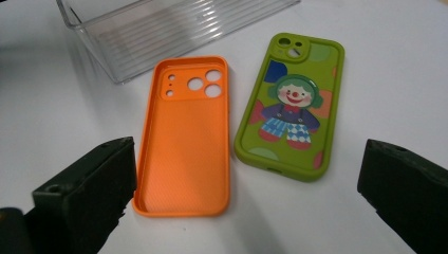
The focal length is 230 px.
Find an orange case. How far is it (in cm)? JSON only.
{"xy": [182, 176], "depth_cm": 18.9}
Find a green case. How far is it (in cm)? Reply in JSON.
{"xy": [283, 140], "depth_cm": 18.7}
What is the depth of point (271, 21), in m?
0.276
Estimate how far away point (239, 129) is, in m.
0.193
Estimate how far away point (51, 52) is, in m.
0.286
